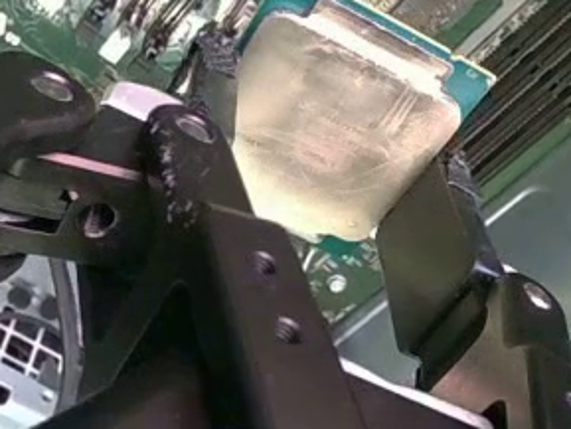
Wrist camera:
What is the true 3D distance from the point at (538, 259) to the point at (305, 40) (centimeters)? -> 16.3 cm
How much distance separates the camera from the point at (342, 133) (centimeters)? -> 14.6 cm
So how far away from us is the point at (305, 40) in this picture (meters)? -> 0.134 m
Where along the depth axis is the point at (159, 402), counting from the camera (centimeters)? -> 7.3 cm
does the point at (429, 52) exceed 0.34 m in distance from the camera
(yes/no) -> No
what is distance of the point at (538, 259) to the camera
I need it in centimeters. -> 26.8 cm
